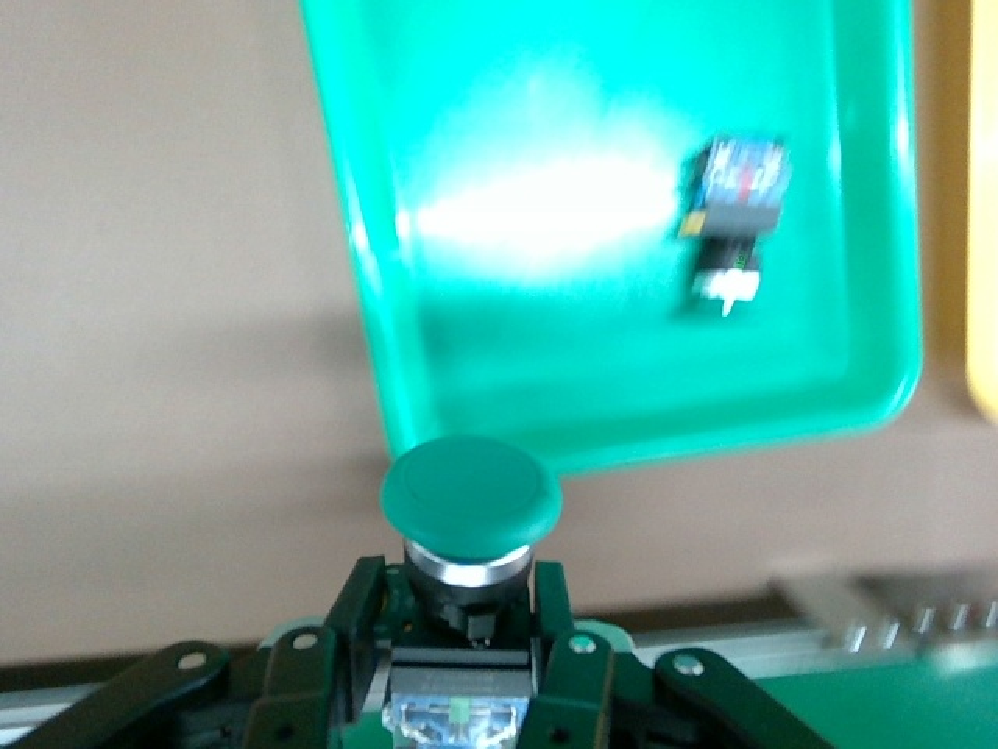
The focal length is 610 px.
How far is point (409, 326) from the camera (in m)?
0.298
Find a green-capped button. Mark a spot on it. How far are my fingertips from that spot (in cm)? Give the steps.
Where the fingertips would meet: at (463, 596), depth ~ 16.4 cm
Green-capped button: at (470, 498), depth ~ 12.5 cm
Forward = object depth - fingertip depth = 12.5 - 16.4 = -3.9 cm
Right of the fingertips ~ 0.4 cm
Down from the fingertips ~ -3.5 cm
Distance = sqrt(forward**2 + right**2 + down**2) = sqrt((-3.9)**2 + 0.4**2 + (-3.5)**2) = 5.3 cm
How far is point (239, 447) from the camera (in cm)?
31.5
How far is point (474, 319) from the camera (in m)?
0.301
